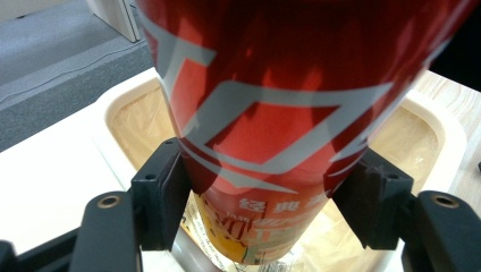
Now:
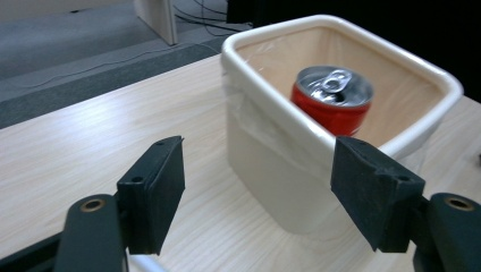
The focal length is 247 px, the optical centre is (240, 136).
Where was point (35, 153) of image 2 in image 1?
out of view
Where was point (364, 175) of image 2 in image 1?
on the gripper
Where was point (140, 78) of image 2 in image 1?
[104, 84]
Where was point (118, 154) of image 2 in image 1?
[23, 236]
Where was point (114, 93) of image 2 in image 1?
[23, 142]
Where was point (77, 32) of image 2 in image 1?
[27, 40]
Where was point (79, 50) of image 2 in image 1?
[32, 61]
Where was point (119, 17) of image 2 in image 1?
[73, 17]
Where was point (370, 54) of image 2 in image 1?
hidden
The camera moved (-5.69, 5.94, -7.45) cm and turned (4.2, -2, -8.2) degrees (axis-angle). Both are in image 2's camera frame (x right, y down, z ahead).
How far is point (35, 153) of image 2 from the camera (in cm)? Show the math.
In image 1: out of view, so can't triangulate
Estimated depth ~ 29.7 cm
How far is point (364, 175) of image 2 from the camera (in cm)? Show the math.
In image 1: it moves with the camera, so can't triangulate
Estimated depth ~ 7.9 cm
